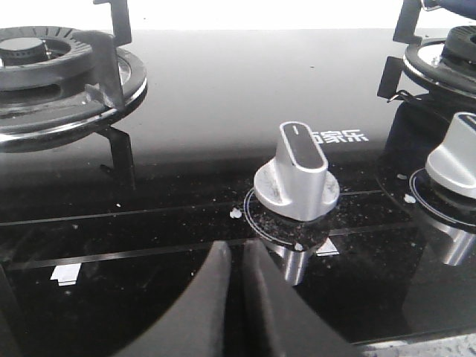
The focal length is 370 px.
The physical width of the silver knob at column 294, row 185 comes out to 3.6 centimeters.
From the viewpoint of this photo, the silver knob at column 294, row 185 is 16.2 centimeters away.
